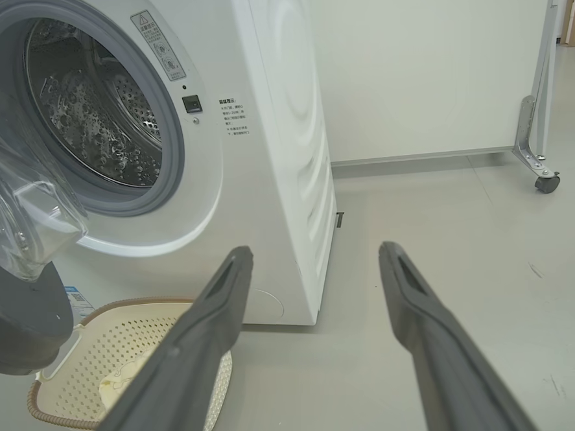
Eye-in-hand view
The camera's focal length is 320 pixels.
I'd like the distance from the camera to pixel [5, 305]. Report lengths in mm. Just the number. 293
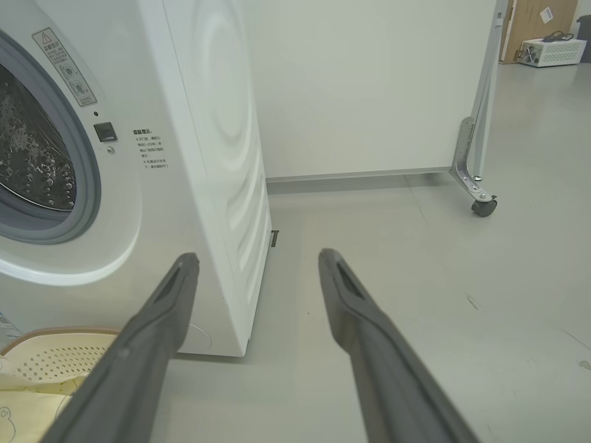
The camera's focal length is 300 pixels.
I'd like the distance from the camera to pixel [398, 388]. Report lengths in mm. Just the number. 72
